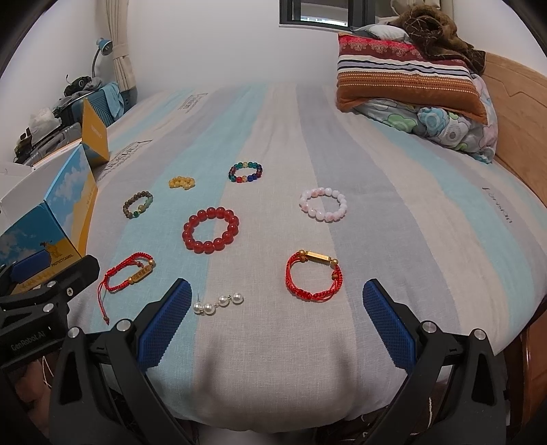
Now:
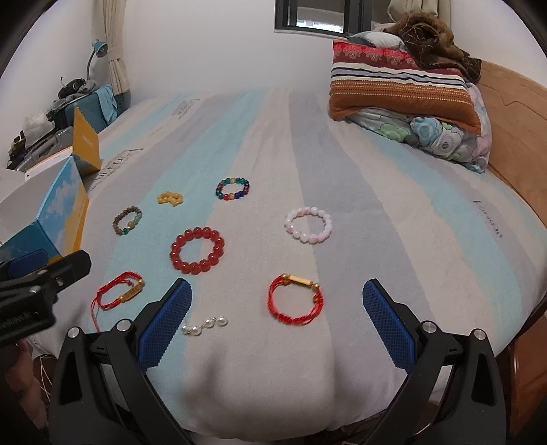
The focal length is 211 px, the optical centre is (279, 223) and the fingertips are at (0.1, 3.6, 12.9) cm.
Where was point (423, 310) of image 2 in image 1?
[440, 291]
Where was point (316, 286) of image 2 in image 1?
[334, 262]
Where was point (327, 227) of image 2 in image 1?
[342, 206]
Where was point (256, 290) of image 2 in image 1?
[273, 266]
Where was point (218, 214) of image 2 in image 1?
[231, 195]
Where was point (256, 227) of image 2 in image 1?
[271, 207]
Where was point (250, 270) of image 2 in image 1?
[266, 247]
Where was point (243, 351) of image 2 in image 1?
[259, 330]
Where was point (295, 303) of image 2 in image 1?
[314, 278]
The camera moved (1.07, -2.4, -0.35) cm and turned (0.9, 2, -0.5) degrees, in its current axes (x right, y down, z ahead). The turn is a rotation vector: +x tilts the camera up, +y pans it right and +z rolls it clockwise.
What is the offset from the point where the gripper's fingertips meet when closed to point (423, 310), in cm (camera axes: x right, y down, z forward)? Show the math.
Same point in image 1: (440, 291)
Lens distortion: too large to triangulate
Estimated depth: about 20.4 cm
Right of the camera: about 18.1 cm
Down from the camera: about 11.0 cm
Offset = (right, down, depth) - fingertips = (18.1, 11.0, 20.4) - (0.1, 3.6, 12.9) = (18.0, 7.4, 7.5) cm
Between the fingers? no
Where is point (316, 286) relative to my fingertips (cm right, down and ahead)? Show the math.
Same point in image 1: (334, 262)
Lens distortion: too large to triangulate
Estimated depth: about 22.7 cm
Right of the camera: about 4.2 cm
Down from the camera: about 7.1 cm
Offset = (right, down, depth) - fingertips = (4.2, 7.1, 22.7) - (0.1, 3.6, 12.9) = (4.1, 3.5, 9.8) cm
Between the fingers? no
